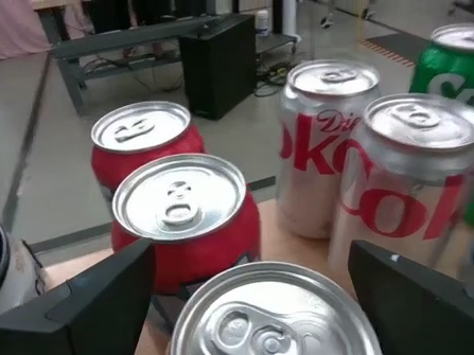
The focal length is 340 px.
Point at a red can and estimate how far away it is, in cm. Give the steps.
Position in the image: (274, 324)
Edge pixels: (176, 321), (369, 321)
Apparent span = 369 - 176 = 193 px
Physical span ≈ 5.2 cm
Distance from the camera = focal length * physical span / apparent span = 340 * 5.2 / 193 = 9.2 cm
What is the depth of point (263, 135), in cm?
219.9
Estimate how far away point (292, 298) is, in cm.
10.0
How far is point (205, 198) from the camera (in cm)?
13.6
